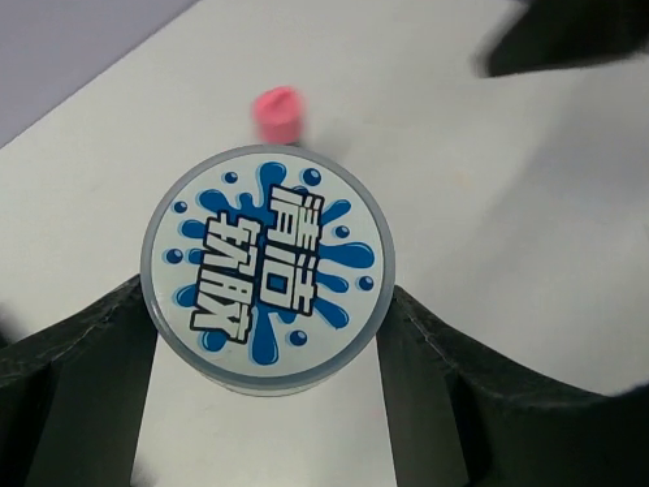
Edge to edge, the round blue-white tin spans 2.5 inches.
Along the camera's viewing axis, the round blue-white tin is 5.0 inches out.
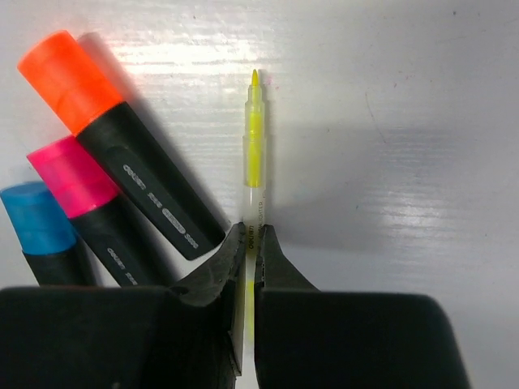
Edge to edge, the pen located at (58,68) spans 1.0 inches.
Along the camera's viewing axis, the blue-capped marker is 6.0 inches out.
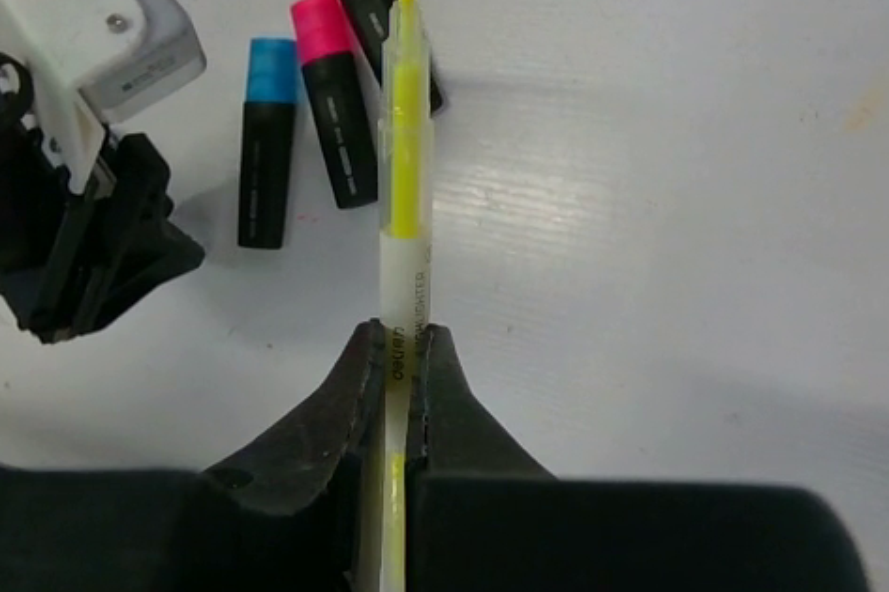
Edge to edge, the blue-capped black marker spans 1.0 inches.
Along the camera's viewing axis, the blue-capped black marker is 14.3 inches out.
